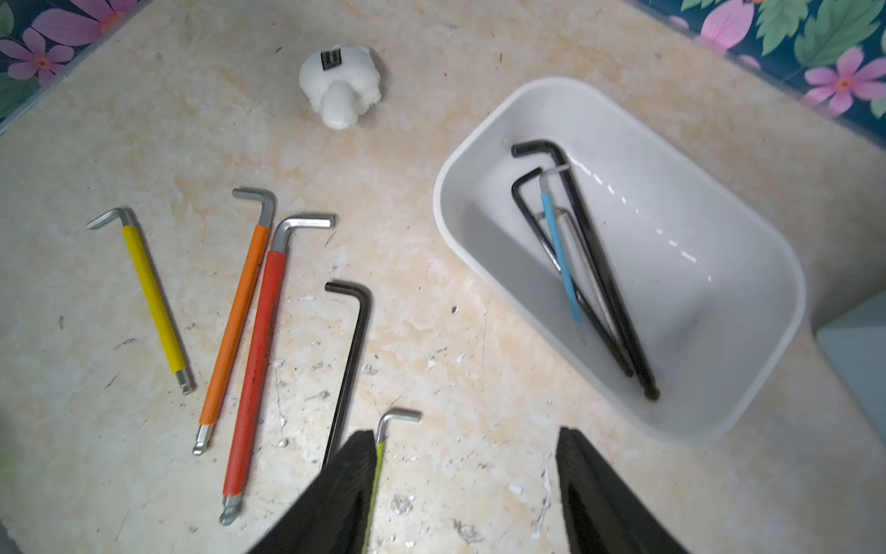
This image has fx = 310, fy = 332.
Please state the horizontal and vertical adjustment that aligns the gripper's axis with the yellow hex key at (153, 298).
The alignment correction needed for the yellow hex key at (153, 298) in the end effector's frame is 259 millimetres left and 51 millimetres down.
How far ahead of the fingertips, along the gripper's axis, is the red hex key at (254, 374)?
Roughly 126 millimetres.
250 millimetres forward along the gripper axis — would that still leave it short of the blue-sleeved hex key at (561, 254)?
No
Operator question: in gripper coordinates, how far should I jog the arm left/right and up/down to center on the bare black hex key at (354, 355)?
Move the gripper 82 millimetres left and 86 millimetres down.
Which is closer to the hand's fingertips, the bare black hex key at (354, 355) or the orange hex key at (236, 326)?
The nearer one: the bare black hex key.
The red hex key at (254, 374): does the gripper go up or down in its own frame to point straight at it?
In the gripper's own frame, the vertical direction toward the red hex key at (254, 374) is down.
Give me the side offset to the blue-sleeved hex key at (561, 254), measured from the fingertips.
That's 92 millimetres right.
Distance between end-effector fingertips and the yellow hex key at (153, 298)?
roughly 312 millimetres
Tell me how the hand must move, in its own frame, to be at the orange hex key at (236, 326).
In the gripper's own frame, the offset from the fingertips to the orange hex key at (236, 326) is 182 millimetres left, 67 millimetres down and 151 millimetres forward.
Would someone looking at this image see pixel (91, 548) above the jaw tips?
No.
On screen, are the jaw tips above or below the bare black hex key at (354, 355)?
In the camera image, the jaw tips are below the bare black hex key at (354, 355).
